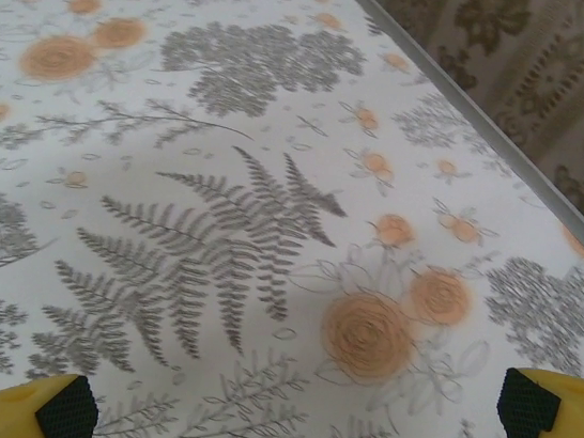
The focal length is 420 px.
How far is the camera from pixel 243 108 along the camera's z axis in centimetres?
24.7

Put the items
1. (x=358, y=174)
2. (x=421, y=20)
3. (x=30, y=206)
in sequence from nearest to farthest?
(x=30, y=206) → (x=358, y=174) → (x=421, y=20)

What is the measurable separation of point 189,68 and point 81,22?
8.2 cm

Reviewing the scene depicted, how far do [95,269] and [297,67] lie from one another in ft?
0.571

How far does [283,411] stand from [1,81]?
0.235 meters

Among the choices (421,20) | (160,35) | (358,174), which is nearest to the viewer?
(358,174)

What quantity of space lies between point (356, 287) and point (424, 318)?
1.31 inches

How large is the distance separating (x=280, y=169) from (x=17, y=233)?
0.422 feet

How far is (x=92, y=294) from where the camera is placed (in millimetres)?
177

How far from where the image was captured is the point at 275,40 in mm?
285

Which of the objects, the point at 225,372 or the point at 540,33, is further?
the point at 540,33

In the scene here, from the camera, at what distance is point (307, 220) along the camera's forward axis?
210 mm

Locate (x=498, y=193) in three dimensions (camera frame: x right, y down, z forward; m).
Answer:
(0.116, -0.014, 0.234)

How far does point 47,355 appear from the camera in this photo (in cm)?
16.2

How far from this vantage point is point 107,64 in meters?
0.253

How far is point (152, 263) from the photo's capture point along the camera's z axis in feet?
0.617

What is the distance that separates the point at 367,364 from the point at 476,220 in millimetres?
102

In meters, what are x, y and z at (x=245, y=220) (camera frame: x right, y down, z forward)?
(-0.023, 0.001, 0.206)

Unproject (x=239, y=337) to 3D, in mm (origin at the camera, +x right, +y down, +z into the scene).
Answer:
(-22, 50, 175)

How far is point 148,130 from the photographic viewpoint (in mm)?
229

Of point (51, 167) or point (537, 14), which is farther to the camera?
point (537, 14)

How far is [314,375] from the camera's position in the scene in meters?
0.170

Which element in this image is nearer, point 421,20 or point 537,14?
point 537,14
